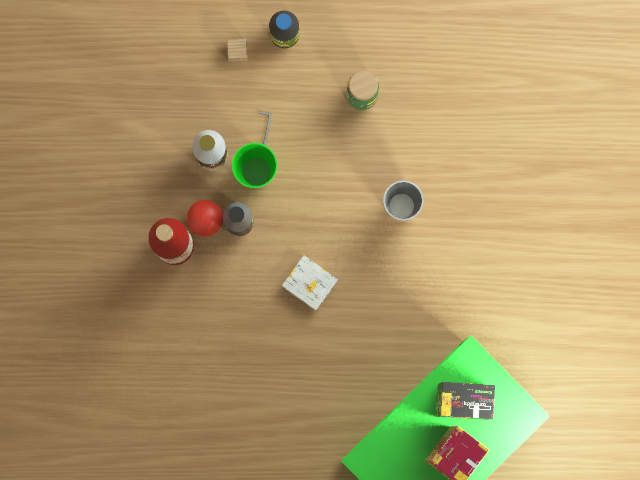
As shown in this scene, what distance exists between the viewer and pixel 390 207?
4535 mm

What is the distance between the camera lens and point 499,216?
453.7 cm

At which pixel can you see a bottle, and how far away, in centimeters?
(171,241), 428.8 centimeters

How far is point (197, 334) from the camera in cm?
451.8

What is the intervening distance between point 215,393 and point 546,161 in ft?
2.622

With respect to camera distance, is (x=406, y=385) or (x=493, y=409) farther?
(x=406, y=385)

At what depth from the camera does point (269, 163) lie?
452.4cm

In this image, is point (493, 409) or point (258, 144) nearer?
point (493, 409)

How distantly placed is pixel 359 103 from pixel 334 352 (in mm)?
492

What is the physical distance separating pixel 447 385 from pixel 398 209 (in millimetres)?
567

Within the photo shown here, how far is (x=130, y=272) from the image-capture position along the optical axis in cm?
452.9

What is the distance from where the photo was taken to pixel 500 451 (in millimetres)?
4239

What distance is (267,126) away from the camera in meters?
4.548

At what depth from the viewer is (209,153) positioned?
4391 millimetres

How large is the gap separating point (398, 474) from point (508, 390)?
25.6 cm

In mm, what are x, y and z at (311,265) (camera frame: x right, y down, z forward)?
(-17, 50, 4502)

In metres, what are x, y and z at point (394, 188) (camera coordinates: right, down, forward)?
(0.145, -0.100, 4.468)
